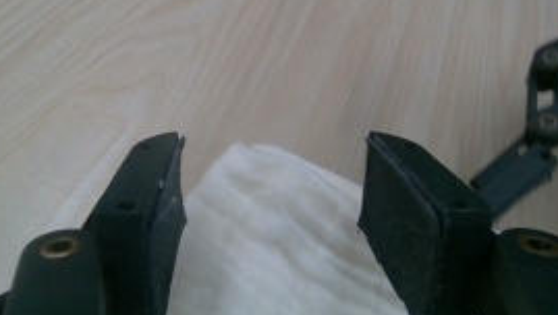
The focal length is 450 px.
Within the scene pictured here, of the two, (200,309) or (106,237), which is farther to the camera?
(200,309)

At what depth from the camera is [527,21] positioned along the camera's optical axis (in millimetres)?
334

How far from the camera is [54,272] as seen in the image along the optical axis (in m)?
0.062

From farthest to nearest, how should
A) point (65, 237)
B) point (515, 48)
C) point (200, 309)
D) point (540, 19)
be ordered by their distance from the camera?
1. point (540, 19)
2. point (515, 48)
3. point (200, 309)
4. point (65, 237)

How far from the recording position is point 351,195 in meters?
0.196

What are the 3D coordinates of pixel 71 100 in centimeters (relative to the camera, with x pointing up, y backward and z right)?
(2.3, -17.3, -8.4)

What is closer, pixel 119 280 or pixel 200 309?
pixel 119 280

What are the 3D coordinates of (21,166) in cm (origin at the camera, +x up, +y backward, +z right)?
(-0.4, -15.2, -9.2)

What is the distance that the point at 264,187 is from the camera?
183 mm

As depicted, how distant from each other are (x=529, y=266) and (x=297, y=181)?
12.6 cm

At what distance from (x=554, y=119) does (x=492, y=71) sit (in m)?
0.141

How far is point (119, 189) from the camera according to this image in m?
0.078

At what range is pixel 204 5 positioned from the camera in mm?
230

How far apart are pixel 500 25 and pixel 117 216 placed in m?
0.319

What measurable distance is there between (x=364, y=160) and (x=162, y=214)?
0.461ft

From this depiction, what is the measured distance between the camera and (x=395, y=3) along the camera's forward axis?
29.1 centimetres

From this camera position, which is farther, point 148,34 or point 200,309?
point 148,34

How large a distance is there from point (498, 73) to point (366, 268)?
0.561ft

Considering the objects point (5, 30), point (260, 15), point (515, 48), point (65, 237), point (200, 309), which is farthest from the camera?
point (515, 48)

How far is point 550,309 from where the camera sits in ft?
0.194

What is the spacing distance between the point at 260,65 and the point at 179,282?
4.50 inches

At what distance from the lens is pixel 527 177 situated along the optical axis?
0.497ft

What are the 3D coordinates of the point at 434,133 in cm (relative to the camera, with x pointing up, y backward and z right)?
(1.2, -23.4, 7.7)
